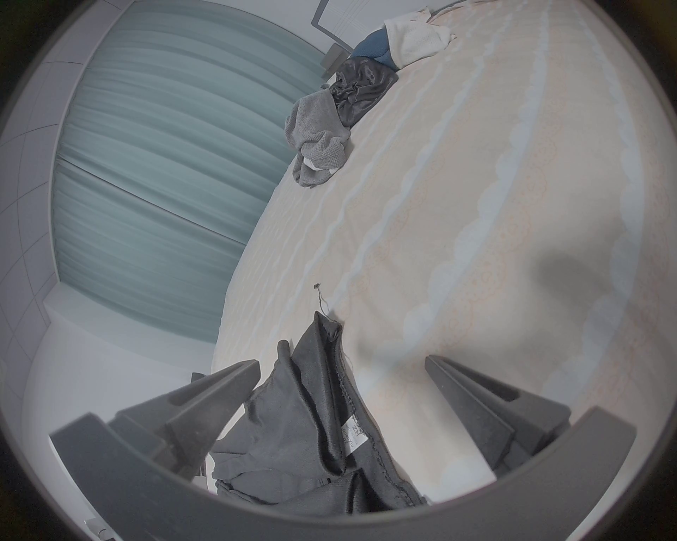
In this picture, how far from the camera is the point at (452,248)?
approx. 9.6 centimeters
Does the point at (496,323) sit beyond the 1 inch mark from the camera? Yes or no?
yes
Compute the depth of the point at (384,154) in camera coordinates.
approx. 18.6 centimeters
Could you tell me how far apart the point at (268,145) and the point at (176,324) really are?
approx. 232.8 centimeters
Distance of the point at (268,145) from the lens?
approx. 115.8 centimeters
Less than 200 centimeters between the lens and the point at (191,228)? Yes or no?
yes
